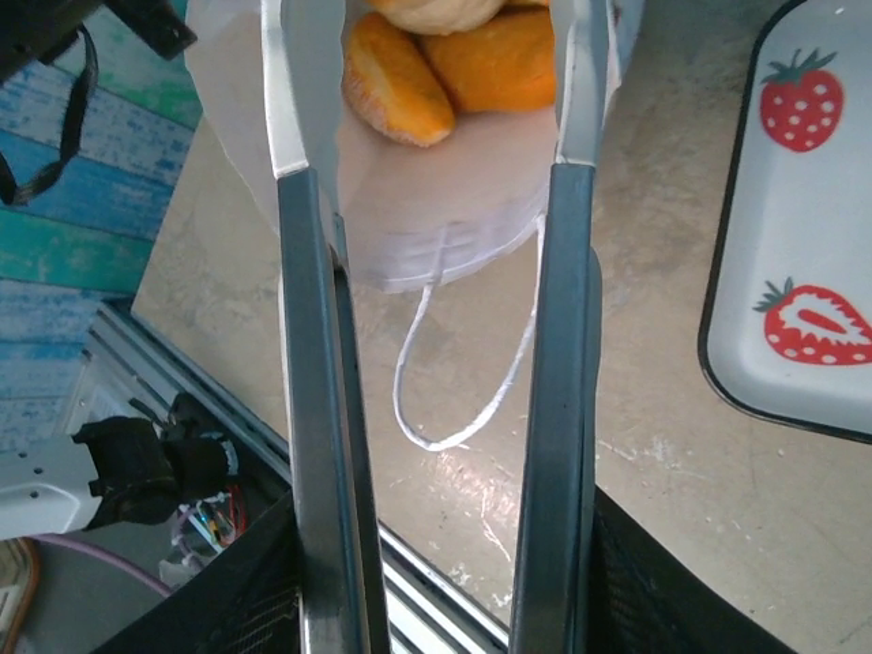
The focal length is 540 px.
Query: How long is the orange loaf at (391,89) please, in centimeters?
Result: 9.9 cm.
